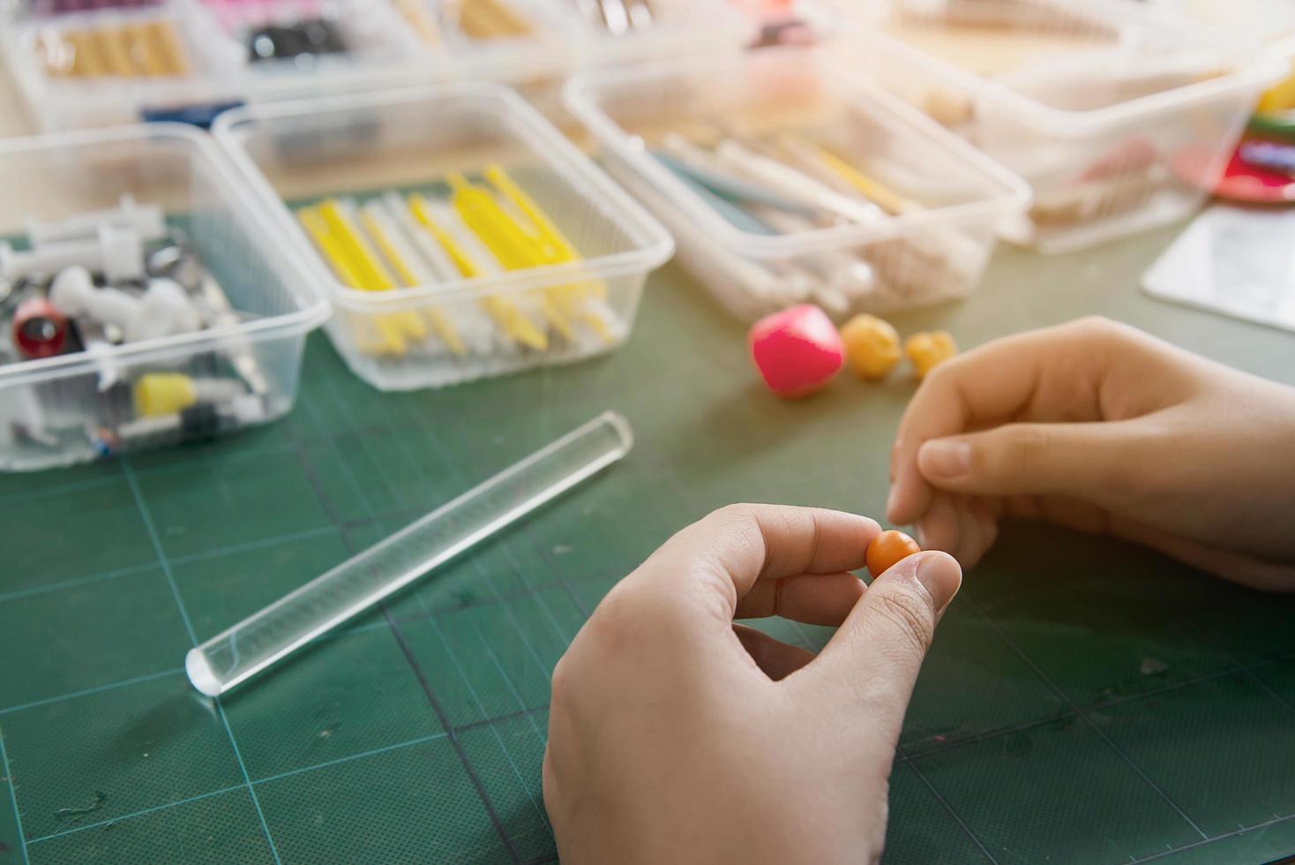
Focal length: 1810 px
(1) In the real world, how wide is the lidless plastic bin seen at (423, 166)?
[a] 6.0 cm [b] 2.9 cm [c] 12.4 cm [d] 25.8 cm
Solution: [c]
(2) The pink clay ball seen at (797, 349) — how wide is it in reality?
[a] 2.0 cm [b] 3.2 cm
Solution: [b]
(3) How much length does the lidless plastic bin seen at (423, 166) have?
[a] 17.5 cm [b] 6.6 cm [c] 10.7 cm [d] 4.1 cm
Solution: [a]
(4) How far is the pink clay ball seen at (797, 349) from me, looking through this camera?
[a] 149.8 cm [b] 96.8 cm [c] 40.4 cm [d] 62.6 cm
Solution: [d]
